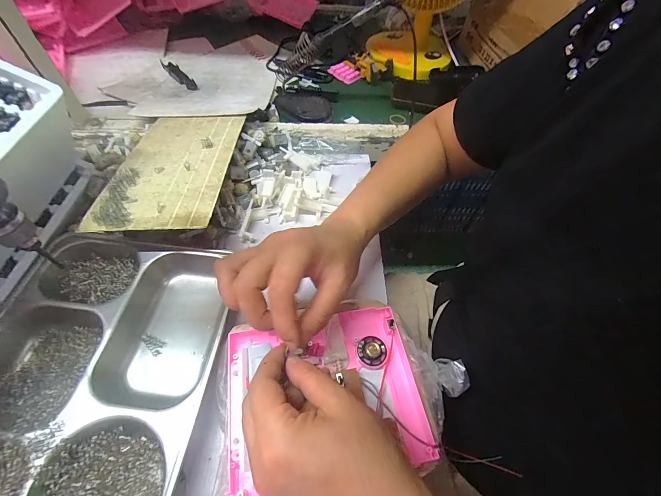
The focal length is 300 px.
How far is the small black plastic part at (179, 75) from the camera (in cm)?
58.9
